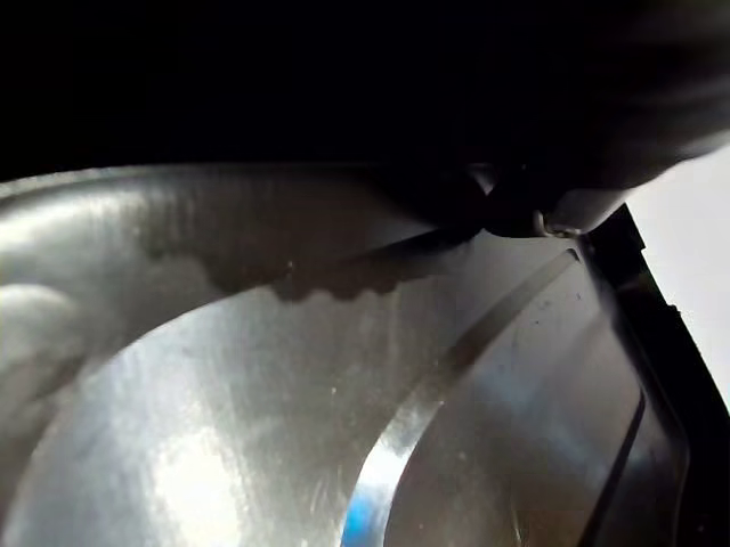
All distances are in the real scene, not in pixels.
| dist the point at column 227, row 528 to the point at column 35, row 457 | 4.1cm |
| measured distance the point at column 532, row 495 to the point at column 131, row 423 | 14.4cm |
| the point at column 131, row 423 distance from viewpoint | 6.9cm |
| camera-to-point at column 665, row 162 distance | 9.4cm |
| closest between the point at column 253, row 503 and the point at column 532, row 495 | the point at column 253, row 503 |
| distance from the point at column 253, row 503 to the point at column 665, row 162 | 13.7cm |
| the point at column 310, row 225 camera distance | 10.8cm |
